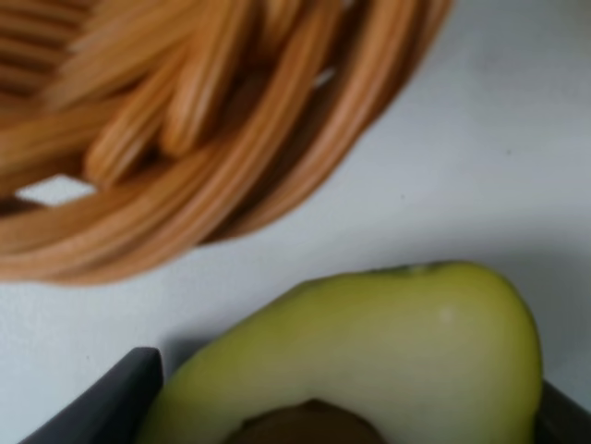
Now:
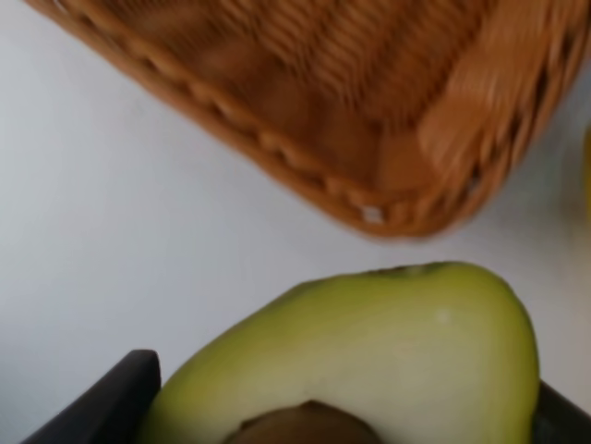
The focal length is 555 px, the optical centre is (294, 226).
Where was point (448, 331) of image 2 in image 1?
moved
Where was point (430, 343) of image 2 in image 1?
moved
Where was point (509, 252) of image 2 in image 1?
[528, 147]
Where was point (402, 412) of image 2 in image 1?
moved
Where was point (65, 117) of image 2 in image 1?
out of view
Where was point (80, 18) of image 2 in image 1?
out of view
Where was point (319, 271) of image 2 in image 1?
[164, 307]
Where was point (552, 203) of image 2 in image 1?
out of view
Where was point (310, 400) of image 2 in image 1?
moved
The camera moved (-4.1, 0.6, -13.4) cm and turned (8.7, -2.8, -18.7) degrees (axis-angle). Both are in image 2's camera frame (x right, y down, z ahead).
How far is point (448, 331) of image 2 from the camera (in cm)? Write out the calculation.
Match in image 1: it moved, so can't triangulate
Depth ~ 8.4 cm
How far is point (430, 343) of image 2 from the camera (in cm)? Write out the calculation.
Match in image 1: it moved, so can't triangulate
Depth ~ 8.4 cm
